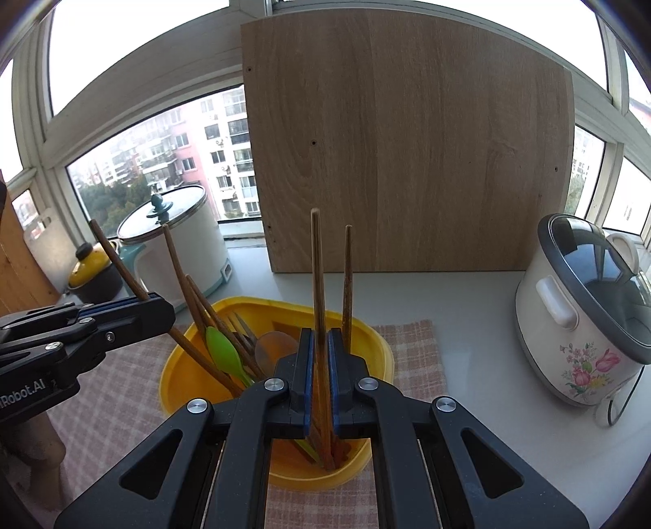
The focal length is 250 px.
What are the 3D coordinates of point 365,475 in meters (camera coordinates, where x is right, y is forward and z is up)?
(0.044, 0.182, -0.201)

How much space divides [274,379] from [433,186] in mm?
335

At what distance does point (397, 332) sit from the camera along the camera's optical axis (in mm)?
310

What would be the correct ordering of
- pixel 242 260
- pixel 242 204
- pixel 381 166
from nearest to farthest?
pixel 381 166
pixel 242 260
pixel 242 204

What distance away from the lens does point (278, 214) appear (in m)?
0.36

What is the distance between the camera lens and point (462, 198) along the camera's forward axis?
319mm

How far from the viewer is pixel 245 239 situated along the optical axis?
1.661 feet

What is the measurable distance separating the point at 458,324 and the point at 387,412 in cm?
30.1

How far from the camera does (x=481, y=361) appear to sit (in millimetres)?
260

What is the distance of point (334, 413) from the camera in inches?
2.75

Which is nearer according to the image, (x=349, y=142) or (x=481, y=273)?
(x=349, y=142)

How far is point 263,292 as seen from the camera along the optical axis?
1.289 ft

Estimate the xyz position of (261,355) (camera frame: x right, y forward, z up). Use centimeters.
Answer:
(-4.4, 17.5, -6.3)

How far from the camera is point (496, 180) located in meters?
0.29

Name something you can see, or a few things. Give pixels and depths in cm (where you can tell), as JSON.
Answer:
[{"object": "small yellow-lidded pot", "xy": [92, 273]}, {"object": "wooden board", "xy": [407, 143], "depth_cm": 28.9}, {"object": "flowered rice cooker", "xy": [586, 318]}, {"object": "green spoon", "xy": [222, 354], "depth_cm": 16.6}, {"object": "upright wooden chopstick", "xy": [316, 277]}, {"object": "pink checked cloth", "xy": [411, 354], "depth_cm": 28.1}]

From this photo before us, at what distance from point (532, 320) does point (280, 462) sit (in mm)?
325

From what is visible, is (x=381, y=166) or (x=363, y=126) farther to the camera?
(x=381, y=166)

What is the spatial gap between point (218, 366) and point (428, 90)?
386 mm
